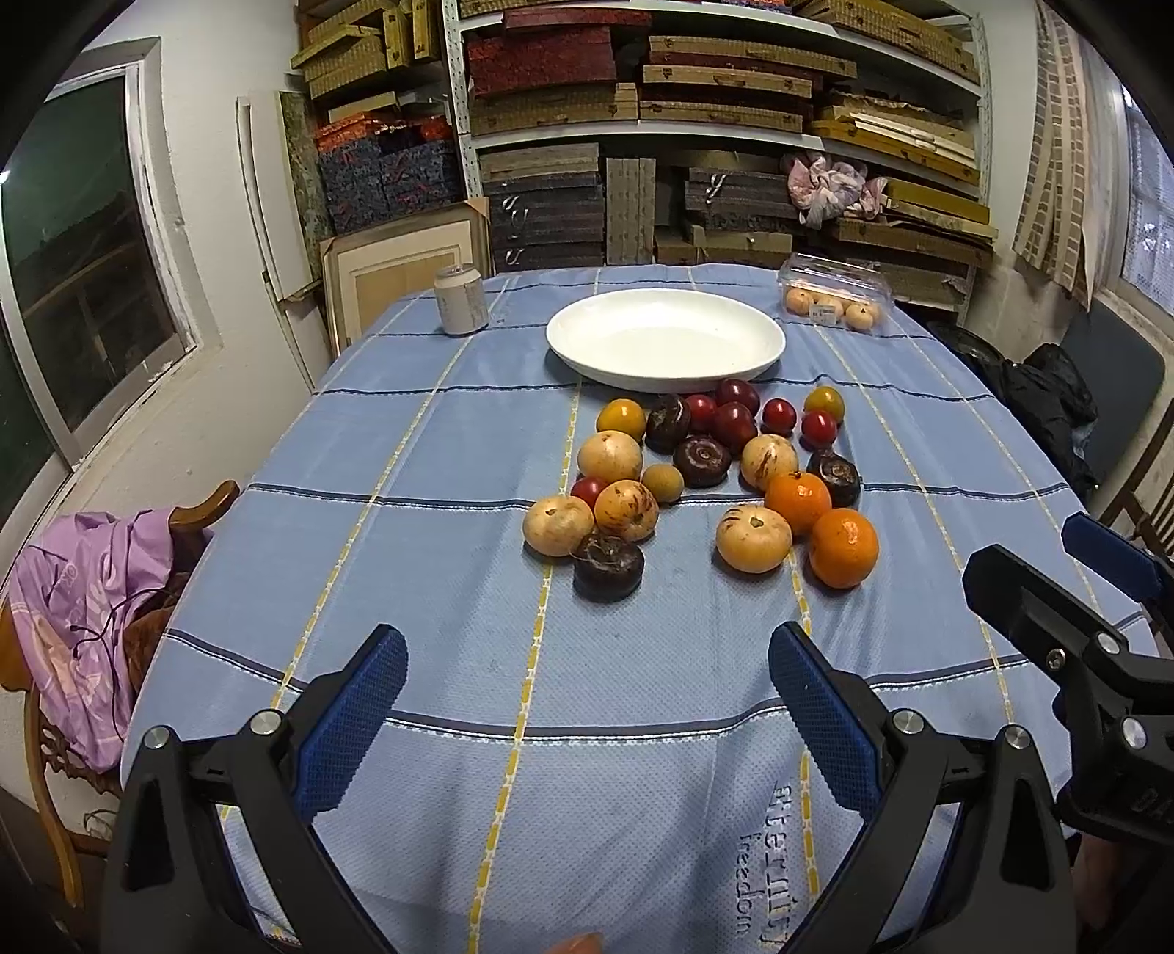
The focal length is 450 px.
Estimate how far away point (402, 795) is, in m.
0.18
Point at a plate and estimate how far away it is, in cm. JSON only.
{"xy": [633, 339], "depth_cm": 50.6}
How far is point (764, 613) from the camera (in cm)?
24.8
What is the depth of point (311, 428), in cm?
41.5
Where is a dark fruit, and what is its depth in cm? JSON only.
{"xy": [703, 461], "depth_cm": 32.1}
